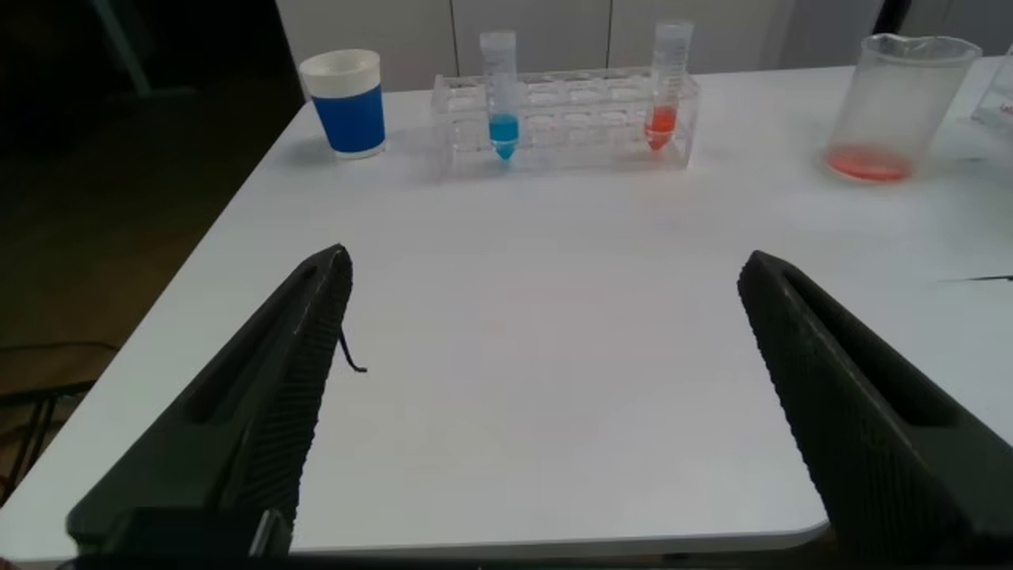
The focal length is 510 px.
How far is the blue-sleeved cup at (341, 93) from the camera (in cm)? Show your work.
Actual size ≈ 10.6 cm
Opposite edges: (338, 52), (346, 157)
Size in pixels = √((346 − 338)² + (157 − 52)²) = 105 px
Depth = focal length × actual size ÷ size in pixels = 510 × 10.6 ÷ 105 = 51.5 cm
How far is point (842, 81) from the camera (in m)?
0.62
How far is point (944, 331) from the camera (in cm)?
31.8
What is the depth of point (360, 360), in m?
0.33
